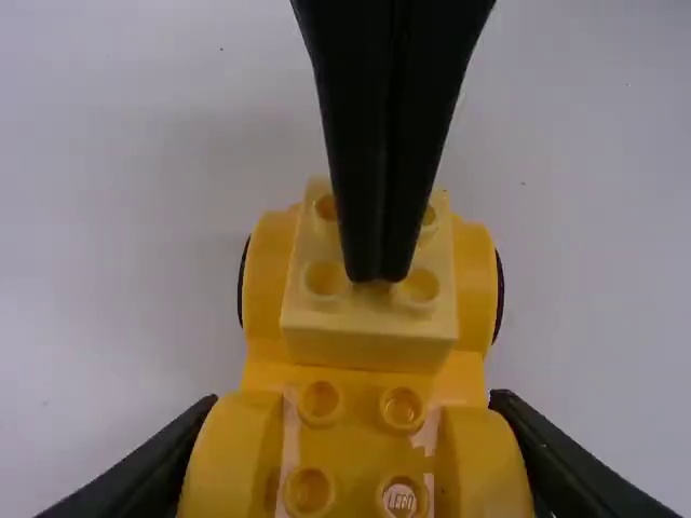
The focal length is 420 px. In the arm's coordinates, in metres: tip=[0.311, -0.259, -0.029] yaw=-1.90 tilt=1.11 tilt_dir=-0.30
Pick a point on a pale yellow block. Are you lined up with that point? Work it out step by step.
Pale yellow block: at (370, 336)
Going straight down, the gripper lands at: (356, 415)
Gap right in the image ≈ 0.003 m
Gap up in the image ≈ 0.005 m
Image right, in the arm's axes = (cos(yaw), sin(yaw)) = (cos(-1.90), sin(-1.90)) = (-0.323, -0.946)
Image up, in the arm's axes = (-sin(yaw), cos(yaw)) = (0.946, -0.323)
Move = gap right × image right + gap up × image up = 0.003 × (-0.323, -0.946) + 0.005 × (0.946, -0.323) = (0.004, -0.004) m
New position = tip + move = (0.311, -0.259) + (0.004, -0.004) = (0.315, -0.263) m
Length of the move = √(0.004² + (-0.004)²) = 0.006 m
Lined up (within 0.02 m)? 0.006 < 0.02, so yes
